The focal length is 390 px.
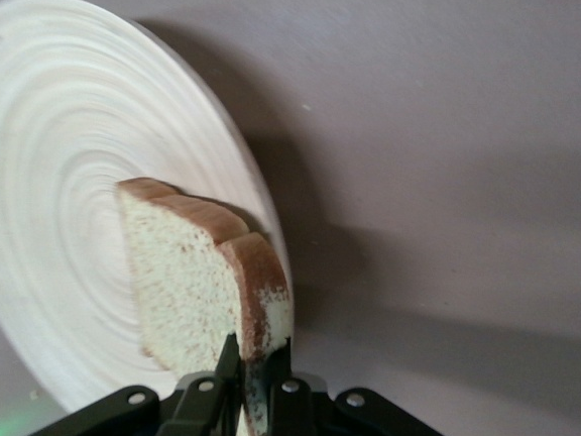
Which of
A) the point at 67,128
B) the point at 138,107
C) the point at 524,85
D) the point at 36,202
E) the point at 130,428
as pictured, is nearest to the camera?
the point at 130,428

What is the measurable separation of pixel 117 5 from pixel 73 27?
0.03 metres

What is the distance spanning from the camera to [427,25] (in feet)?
0.50

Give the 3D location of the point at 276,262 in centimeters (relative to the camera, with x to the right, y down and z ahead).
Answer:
(-0.5, 1.7, 14.6)

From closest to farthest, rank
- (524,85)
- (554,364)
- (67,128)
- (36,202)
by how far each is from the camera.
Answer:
(524,85), (554,364), (67,128), (36,202)

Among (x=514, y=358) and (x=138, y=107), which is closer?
(x=514, y=358)

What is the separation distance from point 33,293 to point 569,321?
0.35m

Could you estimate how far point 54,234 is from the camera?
11.42 inches

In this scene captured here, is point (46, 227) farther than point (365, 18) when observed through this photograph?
Yes

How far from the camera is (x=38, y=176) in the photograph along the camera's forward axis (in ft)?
0.90

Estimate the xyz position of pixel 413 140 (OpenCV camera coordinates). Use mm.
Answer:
(52, -33, 166)

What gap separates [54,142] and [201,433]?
239 mm

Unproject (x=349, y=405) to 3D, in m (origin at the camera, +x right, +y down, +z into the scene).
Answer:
(0.016, 0.052, 0.108)

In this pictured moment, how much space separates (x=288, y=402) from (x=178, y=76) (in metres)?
0.15

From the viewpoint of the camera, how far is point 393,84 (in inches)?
6.44

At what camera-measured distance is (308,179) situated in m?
0.20

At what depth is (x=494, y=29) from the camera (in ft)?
0.47

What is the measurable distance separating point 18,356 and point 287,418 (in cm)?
44.7

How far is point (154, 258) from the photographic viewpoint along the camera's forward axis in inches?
7.82

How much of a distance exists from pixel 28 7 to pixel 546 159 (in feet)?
0.84

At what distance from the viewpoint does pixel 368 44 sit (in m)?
0.16

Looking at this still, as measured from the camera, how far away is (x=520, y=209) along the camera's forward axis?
15.4cm

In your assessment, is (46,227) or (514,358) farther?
(46,227)
